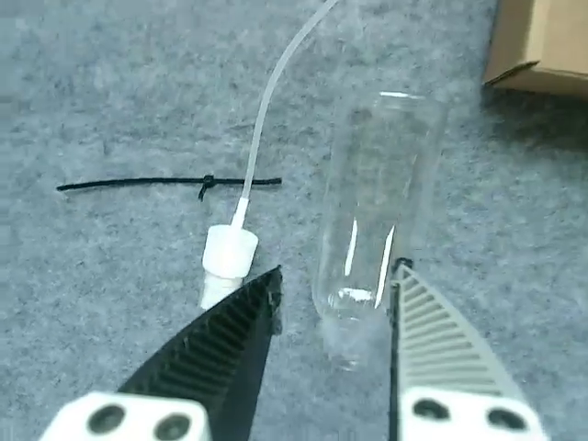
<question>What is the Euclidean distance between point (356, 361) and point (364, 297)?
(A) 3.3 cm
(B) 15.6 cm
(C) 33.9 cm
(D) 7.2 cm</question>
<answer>A</answer>
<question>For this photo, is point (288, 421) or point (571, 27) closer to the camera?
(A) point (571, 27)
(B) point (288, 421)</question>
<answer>A</answer>
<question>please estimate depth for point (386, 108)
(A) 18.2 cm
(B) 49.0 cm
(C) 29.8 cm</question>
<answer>A</answer>
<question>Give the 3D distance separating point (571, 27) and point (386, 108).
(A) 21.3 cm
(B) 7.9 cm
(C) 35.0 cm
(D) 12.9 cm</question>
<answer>B</answer>
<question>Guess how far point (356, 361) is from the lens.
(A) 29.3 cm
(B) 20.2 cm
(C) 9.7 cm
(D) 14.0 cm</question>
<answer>B</answer>
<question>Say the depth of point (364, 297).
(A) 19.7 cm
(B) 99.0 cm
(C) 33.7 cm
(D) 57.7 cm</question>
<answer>A</answer>
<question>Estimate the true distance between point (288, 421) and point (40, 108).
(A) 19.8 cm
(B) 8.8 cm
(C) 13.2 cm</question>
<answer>A</answer>
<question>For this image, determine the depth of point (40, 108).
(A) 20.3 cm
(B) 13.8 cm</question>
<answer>A</answer>
